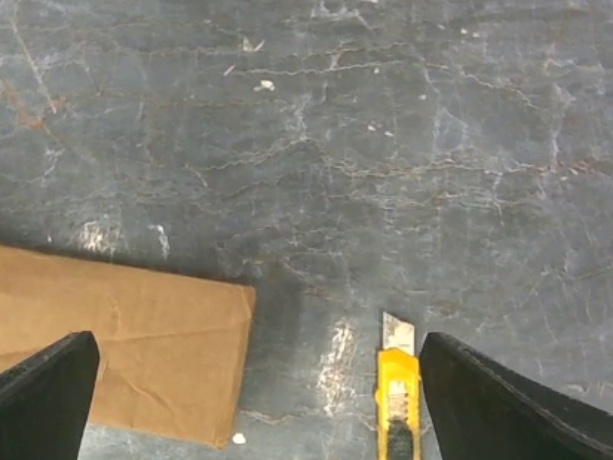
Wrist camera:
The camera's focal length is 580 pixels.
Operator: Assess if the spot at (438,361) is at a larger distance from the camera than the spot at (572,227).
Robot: No
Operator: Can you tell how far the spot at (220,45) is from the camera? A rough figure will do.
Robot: 0.34 metres
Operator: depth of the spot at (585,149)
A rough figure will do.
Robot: 0.35 metres
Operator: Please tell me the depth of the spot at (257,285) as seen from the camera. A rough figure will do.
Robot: 0.33 metres
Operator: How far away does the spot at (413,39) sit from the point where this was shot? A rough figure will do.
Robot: 0.34 metres
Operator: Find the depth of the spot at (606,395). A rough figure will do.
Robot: 0.34 metres
